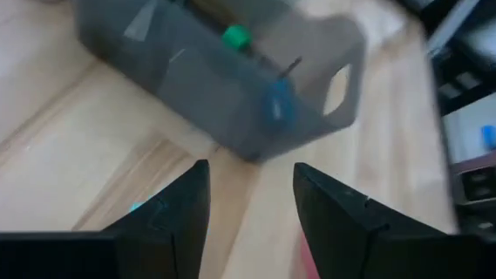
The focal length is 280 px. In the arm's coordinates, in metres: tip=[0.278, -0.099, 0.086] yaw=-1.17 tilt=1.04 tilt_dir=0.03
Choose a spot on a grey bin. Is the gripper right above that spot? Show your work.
Grey bin: at (207, 79)
Going straight down, the gripper lands at: (170, 223)
Gap right in the picture ~ -0.006 m, after correcting for the viewing angle (in raw pixels, the point is right of the landing spot)
Gap up in the picture ~ 0.073 m
Picture right, in the arm's axes = (cos(yaw), sin(yaw)) = (cos(-1.17), sin(-1.17)) = (0.390, -0.921)
Picture up, in the arm's axes = (-sin(yaw), cos(yaw)) = (0.921, 0.390)
Move = gap right * picture right + gap up * picture up = -0.006 * (0.390, -0.921) + 0.073 * (0.921, 0.390) = (0.065, 0.034) m
Goal = tip + move = (0.278, -0.099) + (0.065, 0.034) = (0.343, -0.065) m
Length of the move = sqrt(0.065**2 + 0.034**2) = 0.073 m
Lined up (within 0.02 m)? 0.073 >= 0.02, so no
